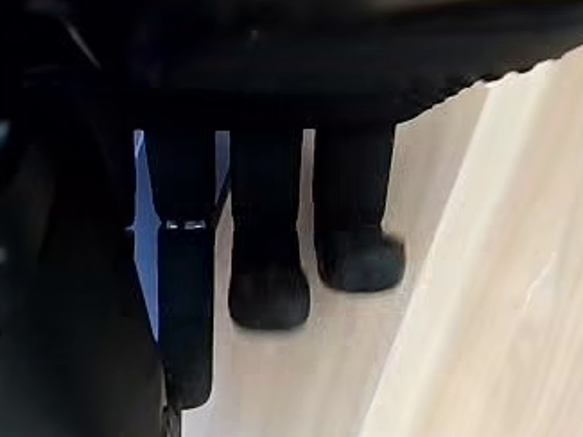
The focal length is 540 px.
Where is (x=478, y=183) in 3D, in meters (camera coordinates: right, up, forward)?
(0.048, 0.009, 0.149)

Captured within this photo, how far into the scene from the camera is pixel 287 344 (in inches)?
5.73

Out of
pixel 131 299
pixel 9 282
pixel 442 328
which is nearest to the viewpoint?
pixel 9 282

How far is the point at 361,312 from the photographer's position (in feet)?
0.456

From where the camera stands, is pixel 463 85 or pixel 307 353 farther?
pixel 307 353

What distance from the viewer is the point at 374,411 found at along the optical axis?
0.142 metres

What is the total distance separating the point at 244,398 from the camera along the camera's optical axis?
15.0 centimetres

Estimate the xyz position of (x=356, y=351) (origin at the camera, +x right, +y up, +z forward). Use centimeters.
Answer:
(1.7, -3.4, 13.9)

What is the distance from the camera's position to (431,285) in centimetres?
14.7

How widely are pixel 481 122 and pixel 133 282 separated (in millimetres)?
100

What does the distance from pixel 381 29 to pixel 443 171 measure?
0.088 metres

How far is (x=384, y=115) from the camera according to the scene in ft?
0.317

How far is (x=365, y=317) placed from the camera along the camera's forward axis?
0.139 meters

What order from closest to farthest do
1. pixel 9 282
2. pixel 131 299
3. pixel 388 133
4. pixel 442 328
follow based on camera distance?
pixel 9 282 → pixel 131 299 → pixel 388 133 → pixel 442 328

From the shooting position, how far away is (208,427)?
0.510 ft

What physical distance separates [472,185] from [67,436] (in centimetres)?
11.8

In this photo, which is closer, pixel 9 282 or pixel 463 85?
pixel 9 282

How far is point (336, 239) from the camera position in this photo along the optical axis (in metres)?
0.117

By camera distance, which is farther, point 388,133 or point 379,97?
point 388,133

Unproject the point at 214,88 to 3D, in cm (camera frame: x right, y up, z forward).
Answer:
(-0.9, 1.5, 6.4)

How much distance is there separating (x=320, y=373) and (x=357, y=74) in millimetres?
97
